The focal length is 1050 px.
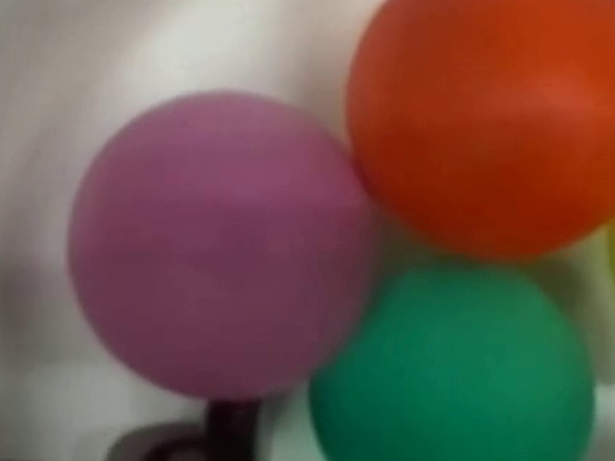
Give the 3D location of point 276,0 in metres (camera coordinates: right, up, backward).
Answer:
(-0.004, 0.031, -0.143)

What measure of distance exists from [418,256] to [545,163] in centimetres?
2.9

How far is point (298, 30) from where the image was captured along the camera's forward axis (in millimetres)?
146

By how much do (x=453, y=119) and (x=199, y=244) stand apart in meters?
0.034

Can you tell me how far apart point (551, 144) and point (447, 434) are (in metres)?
0.040

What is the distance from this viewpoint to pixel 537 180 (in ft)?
0.397

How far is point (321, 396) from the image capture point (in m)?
0.140

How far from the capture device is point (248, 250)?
0.126 metres

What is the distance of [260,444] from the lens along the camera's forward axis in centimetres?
14.7

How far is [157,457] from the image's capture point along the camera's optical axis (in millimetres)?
120

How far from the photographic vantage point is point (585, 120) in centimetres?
11.8

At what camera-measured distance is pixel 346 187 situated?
12.9 cm

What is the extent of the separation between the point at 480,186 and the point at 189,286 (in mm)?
37

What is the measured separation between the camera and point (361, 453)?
138 millimetres

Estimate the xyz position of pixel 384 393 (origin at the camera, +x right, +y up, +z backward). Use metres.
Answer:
(0.010, -0.021, -0.134)

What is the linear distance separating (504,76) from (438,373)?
0.039 meters

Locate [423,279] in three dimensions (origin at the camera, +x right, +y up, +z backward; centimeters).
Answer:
(1.5, -0.6, -13.8)

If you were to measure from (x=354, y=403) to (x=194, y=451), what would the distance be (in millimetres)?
24
